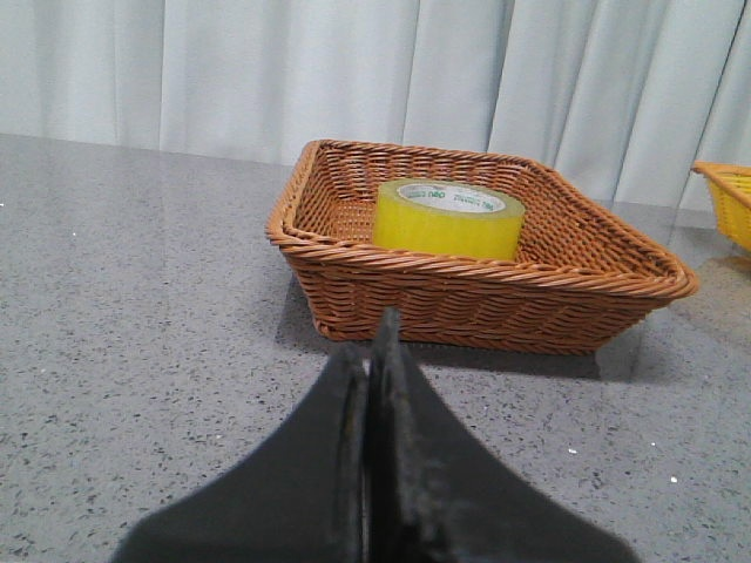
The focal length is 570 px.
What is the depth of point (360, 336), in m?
0.335
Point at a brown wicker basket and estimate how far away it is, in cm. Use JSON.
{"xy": [352, 252], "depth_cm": 28.8}
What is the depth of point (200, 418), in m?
0.260
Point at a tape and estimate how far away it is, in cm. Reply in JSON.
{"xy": [448, 219], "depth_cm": 38.8}
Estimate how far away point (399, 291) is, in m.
0.306
